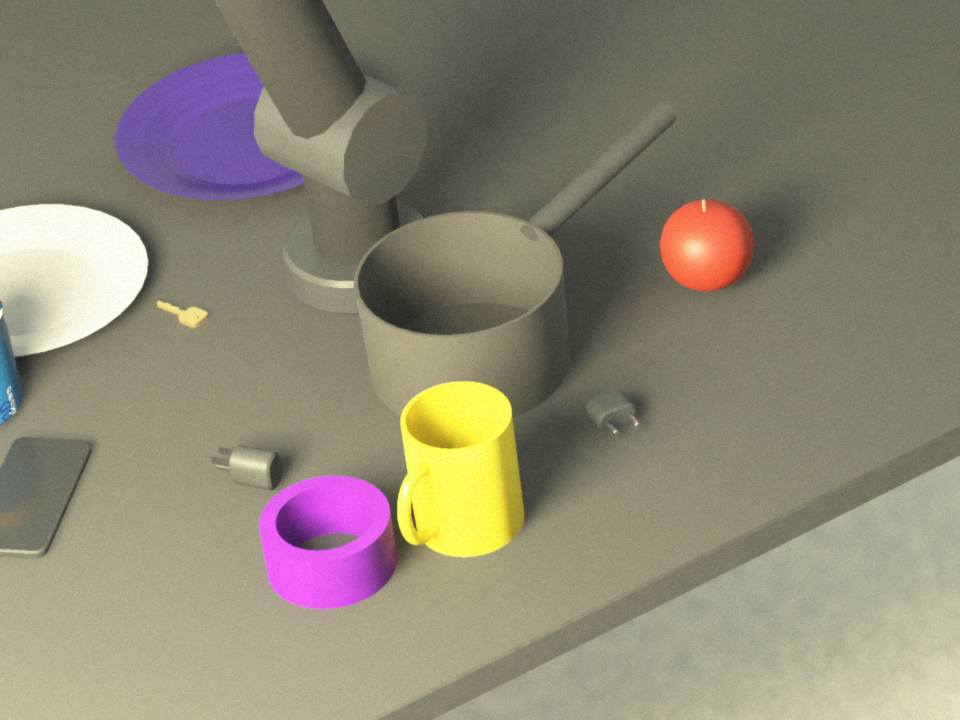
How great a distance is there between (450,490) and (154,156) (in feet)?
2.08

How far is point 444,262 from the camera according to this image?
120.42 inches

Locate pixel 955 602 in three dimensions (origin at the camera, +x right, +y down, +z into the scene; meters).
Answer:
(0.480, 0.245, 3.702)

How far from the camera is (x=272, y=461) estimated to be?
2907mm

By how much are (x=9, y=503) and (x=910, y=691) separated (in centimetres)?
106.7

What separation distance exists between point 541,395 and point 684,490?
0.17 m

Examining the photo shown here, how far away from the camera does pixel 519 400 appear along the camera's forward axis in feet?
9.70

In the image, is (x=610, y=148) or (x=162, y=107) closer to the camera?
(x=610, y=148)

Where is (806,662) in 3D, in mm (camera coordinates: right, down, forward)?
(325, 301, 3655)

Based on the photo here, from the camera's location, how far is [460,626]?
2.77 meters

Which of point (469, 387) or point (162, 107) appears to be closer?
point (469, 387)

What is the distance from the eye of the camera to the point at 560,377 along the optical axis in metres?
2.99

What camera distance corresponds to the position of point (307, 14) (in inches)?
114.74

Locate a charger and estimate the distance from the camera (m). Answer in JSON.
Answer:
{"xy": [612, 411], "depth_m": 2.929}

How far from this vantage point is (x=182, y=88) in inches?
132.66

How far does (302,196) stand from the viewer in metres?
3.24

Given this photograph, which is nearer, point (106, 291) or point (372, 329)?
point (372, 329)

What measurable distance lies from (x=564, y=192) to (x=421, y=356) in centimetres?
20.8
